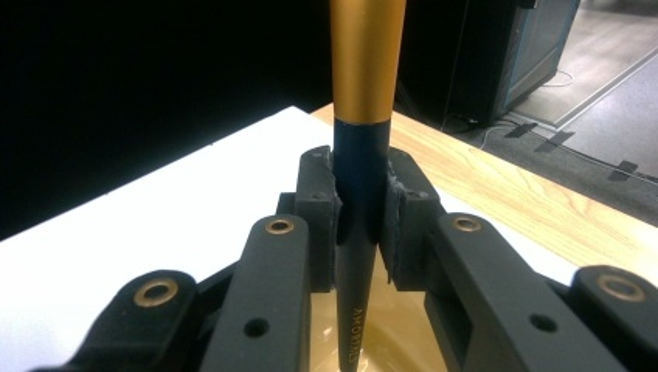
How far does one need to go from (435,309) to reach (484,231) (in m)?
0.020

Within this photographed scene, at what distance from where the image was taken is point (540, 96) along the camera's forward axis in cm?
168.8

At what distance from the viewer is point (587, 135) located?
55.99 inches

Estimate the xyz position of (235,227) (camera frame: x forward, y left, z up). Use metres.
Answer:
(0.308, 0.085, -0.038)

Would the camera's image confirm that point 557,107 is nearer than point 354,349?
No

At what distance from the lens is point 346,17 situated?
0.069 metres

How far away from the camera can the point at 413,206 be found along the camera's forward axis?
80 millimetres

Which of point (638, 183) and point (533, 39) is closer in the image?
point (638, 183)

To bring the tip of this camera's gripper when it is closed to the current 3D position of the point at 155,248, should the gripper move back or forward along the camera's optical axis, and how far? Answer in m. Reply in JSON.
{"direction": "forward", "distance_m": 0.186}

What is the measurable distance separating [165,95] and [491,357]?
1.986 feet

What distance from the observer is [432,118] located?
1.382m

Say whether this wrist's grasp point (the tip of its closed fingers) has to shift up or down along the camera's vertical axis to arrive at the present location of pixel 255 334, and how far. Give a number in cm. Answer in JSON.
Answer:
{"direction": "down", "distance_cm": 1.6}

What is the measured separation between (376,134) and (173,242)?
27.3 centimetres

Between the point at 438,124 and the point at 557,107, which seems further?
the point at 557,107

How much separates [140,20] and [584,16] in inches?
121.51

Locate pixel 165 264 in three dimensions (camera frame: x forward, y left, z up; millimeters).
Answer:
(285, 138, -67)

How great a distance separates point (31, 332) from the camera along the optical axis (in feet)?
0.816

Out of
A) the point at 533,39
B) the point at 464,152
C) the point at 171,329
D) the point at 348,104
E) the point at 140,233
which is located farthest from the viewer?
the point at 533,39

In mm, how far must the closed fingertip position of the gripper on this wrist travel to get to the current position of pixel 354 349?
70

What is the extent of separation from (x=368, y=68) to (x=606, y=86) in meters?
2.208

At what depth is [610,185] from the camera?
47.50 inches

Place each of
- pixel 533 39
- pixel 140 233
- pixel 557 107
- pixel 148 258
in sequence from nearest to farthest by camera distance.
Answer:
pixel 148 258 < pixel 140 233 < pixel 533 39 < pixel 557 107

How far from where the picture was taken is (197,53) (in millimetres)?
562

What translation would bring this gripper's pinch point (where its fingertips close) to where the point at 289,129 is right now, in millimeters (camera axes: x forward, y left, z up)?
(309, 57, 77)

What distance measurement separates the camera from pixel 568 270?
0.239m

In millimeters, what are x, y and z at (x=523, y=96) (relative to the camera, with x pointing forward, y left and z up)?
(1647, -959, 437)

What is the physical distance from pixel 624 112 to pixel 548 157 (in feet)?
1.753
